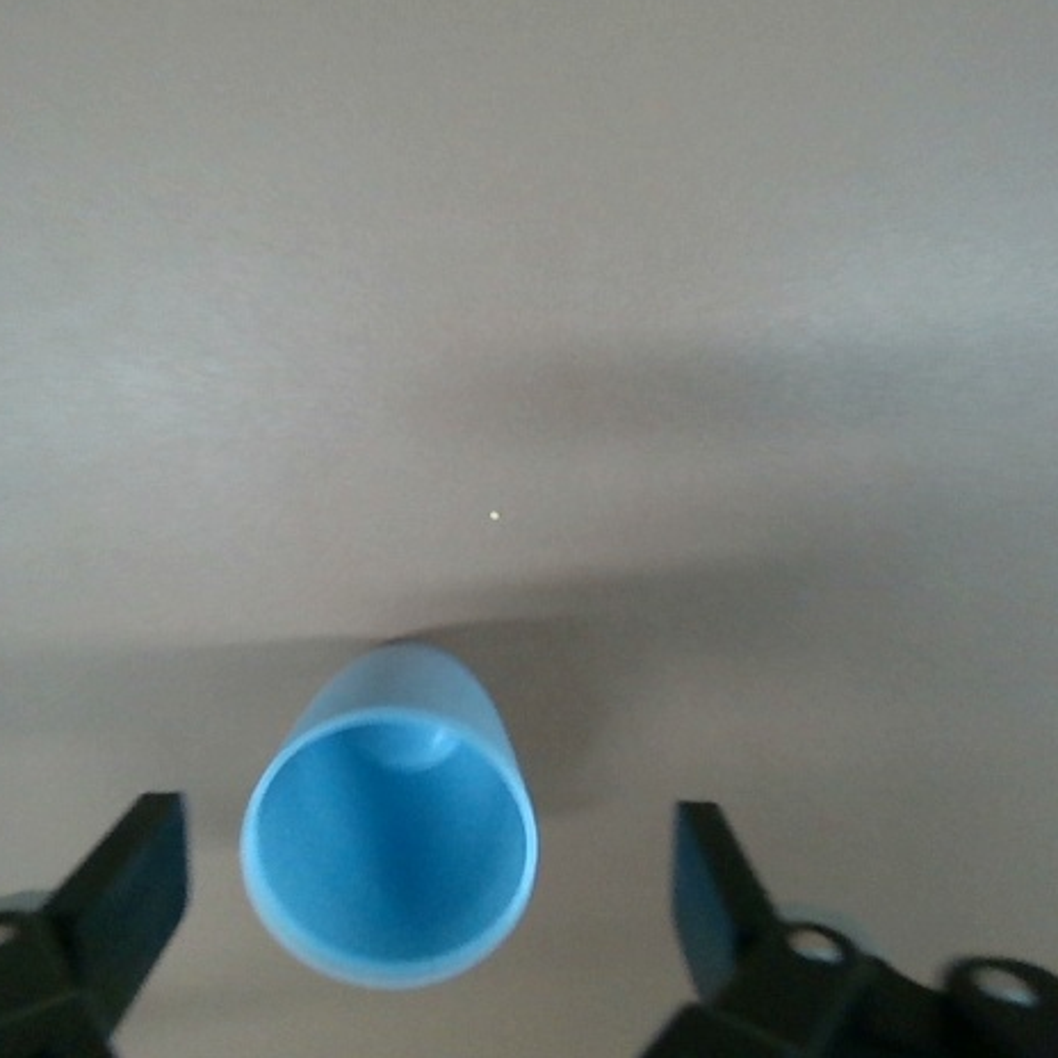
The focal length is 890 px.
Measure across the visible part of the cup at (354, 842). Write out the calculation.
Physical size: about 8.2 cm
Opposite edges: (248, 895), (516, 762)
Apparent size = sqrt((516 - 248)^2 + (895 - 762)^2) = 299 px
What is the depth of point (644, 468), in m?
0.329
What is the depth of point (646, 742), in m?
0.345
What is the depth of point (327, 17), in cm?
30.0
